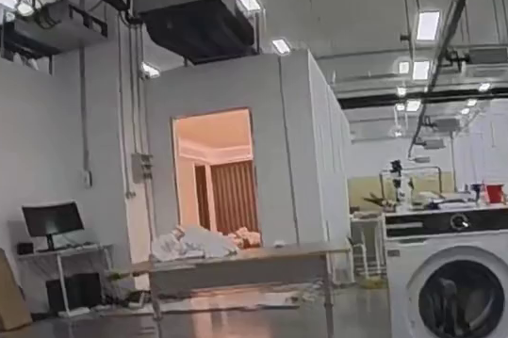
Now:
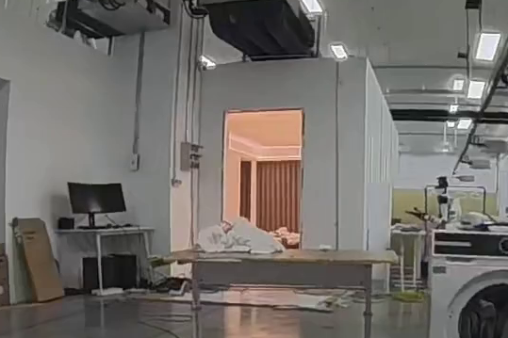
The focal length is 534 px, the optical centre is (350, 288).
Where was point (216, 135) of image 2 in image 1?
[165, 143]
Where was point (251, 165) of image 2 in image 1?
[204, 169]
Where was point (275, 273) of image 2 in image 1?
[231, 275]
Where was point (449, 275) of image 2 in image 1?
[403, 258]
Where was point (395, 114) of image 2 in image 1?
[343, 103]
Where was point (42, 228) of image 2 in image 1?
[2, 256]
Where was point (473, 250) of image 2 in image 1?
[425, 230]
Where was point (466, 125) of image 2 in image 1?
[415, 107]
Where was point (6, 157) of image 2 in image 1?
out of view
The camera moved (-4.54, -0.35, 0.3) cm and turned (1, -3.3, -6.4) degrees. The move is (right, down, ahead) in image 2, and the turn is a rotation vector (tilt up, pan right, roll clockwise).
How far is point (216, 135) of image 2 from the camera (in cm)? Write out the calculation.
Same point in image 1: (165, 143)
Lens distortion: too large to triangulate
Depth by eye ≈ 711.0 cm
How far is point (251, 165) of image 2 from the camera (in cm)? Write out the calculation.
Same point in image 1: (204, 169)
Lens distortion: too large to triangulate
Depth by eye ≈ 748.4 cm
